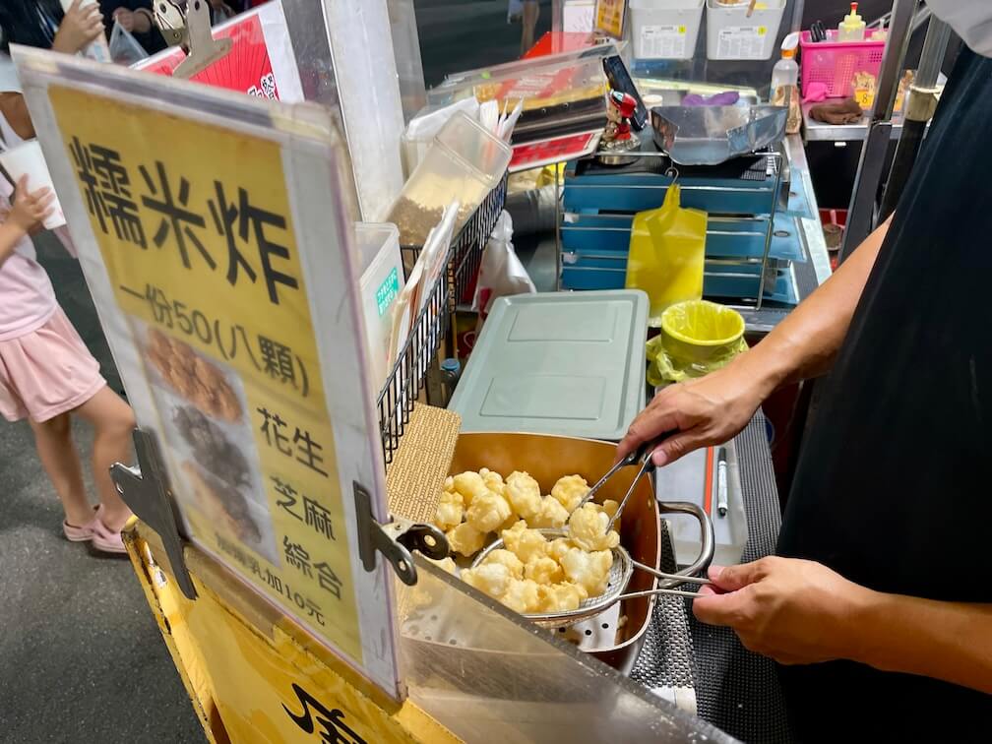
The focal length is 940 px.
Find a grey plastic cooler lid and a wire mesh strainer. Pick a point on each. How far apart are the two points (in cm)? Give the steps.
Grey plastic cooler lid: at (557, 365), depth ≈ 133.2 cm
Wire mesh strainer: at (607, 596), depth ≈ 98.0 cm
Difference in the image plane ≈ 24.4 cm
Depth difference = 133.2 - 98.0 = 35.2 cm
Total distance = √(difference in the image plane² + depth difference²) = √(24.4² + 35.2²) = 42.8 cm
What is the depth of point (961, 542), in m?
0.870
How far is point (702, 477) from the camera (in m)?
1.260
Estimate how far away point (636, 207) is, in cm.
162.8
